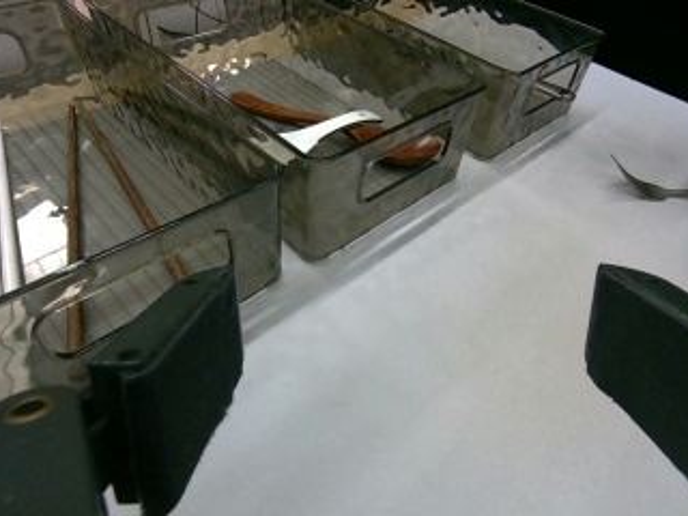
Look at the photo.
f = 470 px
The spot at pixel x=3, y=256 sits 26.8 centimetres from the camera.
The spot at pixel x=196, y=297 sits 8.5 centimetres from the camera.
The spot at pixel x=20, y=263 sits 27.0 centimetres from the camera.
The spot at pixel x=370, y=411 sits 22.6 centimetres from the camera.
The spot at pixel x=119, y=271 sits 19.1 centimetres from the camera.
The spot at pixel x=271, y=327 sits 25.5 centimetres from the camera.
